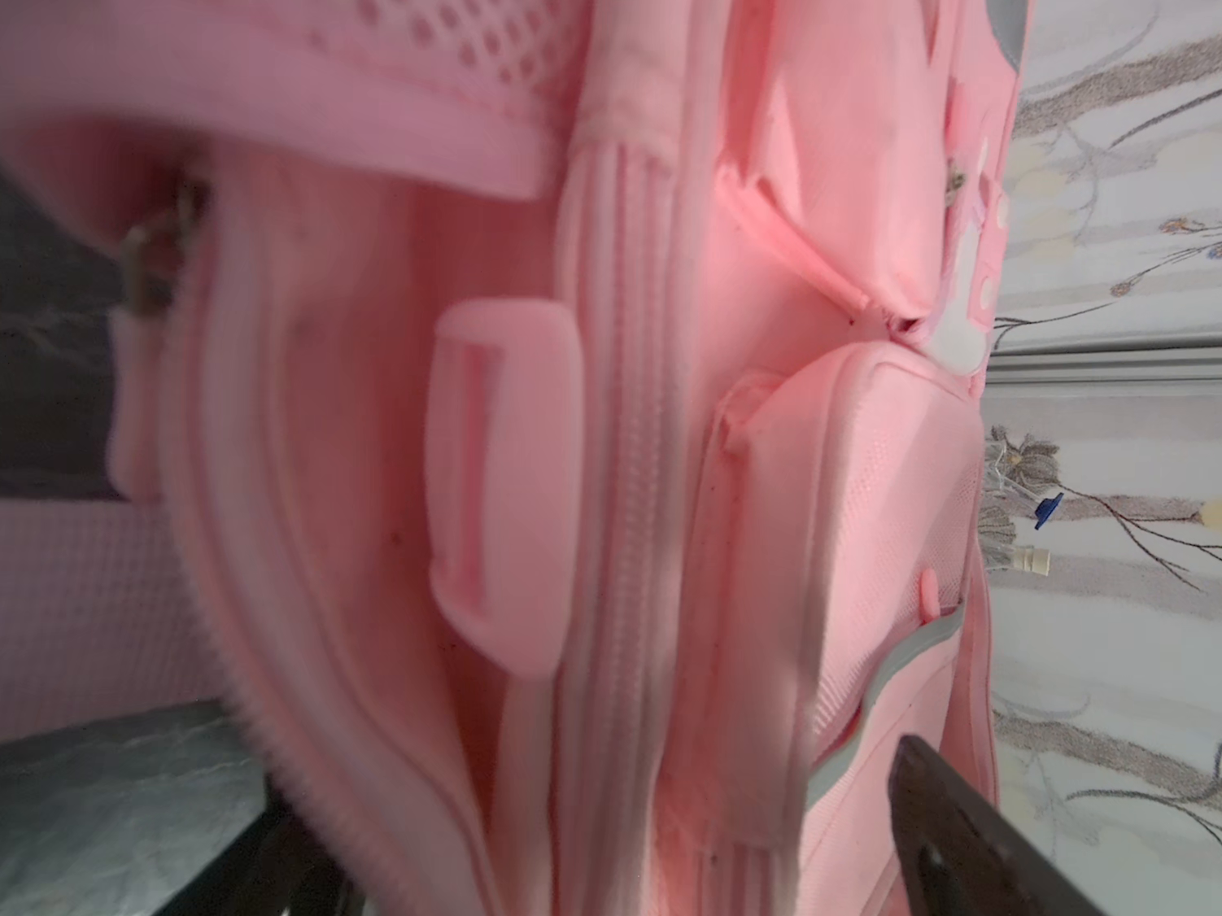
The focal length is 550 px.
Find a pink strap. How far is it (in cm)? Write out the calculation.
Pixel: (24, 604)
Edge pixels: (38, 501), (38, 732)
Apparent size = 732 - 501 = 231 px
Physical size: about 3.4 cm
Depth = focal length * physical size / apparent size = 550 * 3.4 / 231 = 8.1 cm
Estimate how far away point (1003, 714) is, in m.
0.660
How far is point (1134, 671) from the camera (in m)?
0.601
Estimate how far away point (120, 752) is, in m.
0.093
